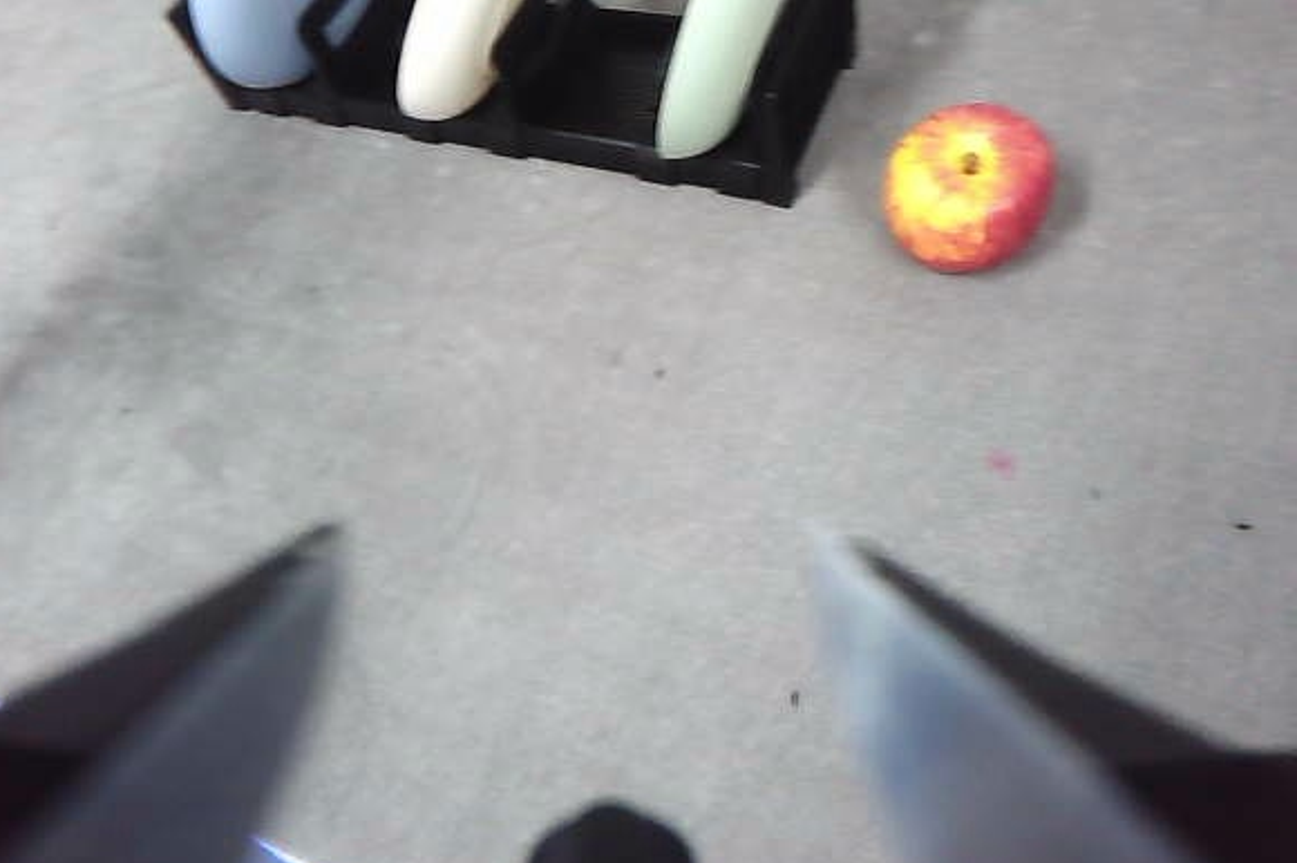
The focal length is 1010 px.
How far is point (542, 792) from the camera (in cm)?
40.0
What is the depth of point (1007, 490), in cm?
42.0
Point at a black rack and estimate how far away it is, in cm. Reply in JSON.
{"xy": [573, 99], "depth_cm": 60.2}
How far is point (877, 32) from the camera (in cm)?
58.1
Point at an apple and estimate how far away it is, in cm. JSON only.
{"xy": [971, 171], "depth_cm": 43.9}
